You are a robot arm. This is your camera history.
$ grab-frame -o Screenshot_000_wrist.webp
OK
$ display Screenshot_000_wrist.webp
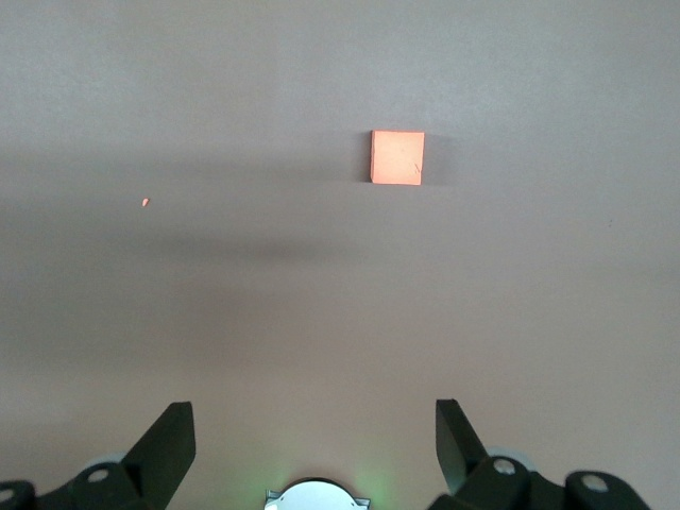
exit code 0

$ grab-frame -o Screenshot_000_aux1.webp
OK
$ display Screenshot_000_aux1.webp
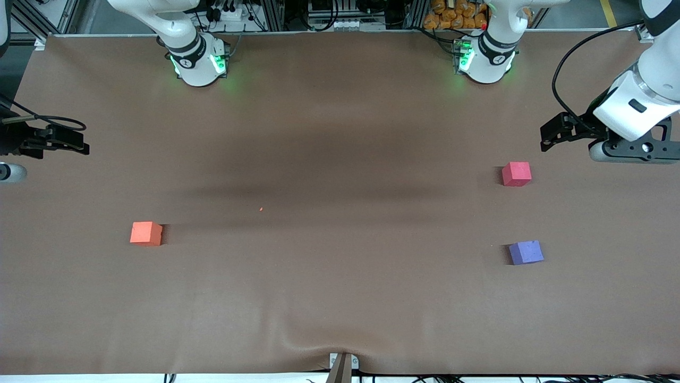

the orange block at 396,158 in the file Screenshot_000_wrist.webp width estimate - 6.2cm
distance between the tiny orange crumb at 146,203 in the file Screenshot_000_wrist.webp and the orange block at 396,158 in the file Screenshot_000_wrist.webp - 35.4cm
